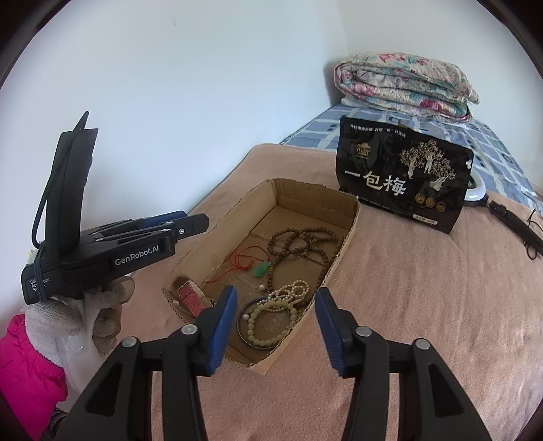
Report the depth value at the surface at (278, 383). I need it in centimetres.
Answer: 19.4 centimetres
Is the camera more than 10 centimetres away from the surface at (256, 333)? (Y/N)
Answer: Y
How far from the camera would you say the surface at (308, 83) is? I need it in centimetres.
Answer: 70.1 centimetres
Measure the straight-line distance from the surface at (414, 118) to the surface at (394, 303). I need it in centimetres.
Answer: 91.4 centimetres
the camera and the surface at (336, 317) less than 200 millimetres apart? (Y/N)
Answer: Y
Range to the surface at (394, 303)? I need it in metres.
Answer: 0.225 metres
